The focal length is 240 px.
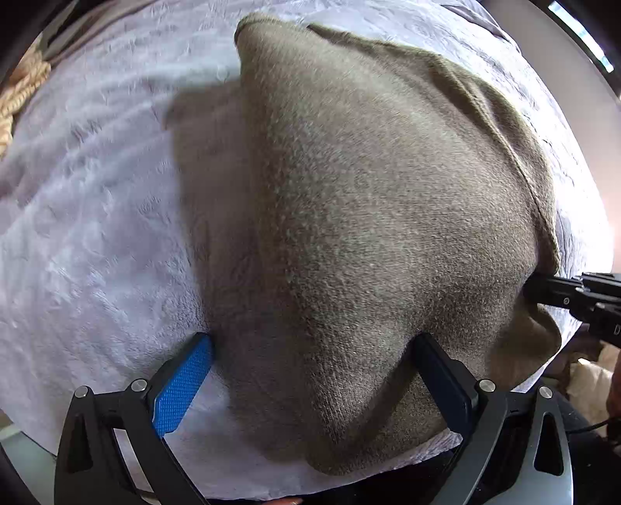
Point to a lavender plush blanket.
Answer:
(97, 233)

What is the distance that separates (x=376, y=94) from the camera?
0.095 meters

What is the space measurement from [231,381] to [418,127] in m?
0.155

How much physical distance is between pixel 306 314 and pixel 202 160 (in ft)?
0.363

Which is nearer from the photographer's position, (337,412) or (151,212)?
(337,412)

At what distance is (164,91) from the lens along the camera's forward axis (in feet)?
0.434

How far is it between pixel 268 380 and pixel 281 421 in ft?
0.084

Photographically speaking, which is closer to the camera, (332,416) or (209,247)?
(332,416)

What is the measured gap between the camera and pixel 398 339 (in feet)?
0.290

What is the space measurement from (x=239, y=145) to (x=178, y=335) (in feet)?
0.370

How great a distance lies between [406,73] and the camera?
11.6 cm

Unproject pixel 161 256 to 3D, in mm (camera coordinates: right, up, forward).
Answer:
(-79, 4, 107)

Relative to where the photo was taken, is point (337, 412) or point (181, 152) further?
point (181, 152)

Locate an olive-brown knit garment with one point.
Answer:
(369, 233)

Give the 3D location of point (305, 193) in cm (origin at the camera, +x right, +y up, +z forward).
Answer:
(-0.2, 2.4, 8.0)

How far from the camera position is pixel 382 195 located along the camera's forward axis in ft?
0.274

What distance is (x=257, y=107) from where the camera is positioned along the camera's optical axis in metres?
0.083

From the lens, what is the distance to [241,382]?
104mm

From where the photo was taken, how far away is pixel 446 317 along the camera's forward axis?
0.316 feet
